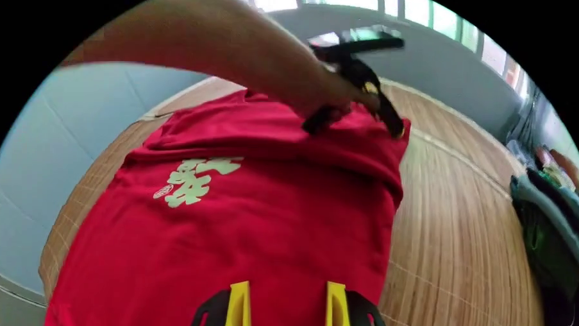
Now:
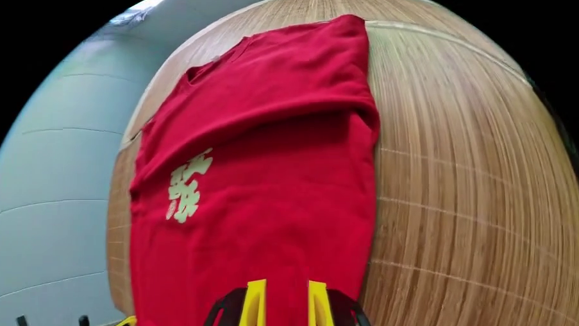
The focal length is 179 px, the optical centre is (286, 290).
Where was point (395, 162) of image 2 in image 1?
moved
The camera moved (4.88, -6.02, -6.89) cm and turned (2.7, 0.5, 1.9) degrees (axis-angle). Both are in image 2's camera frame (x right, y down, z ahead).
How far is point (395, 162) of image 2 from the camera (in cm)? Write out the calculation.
In image 1: it moved, so can't triangulate
Estimated depth ≈ 11.6 cm
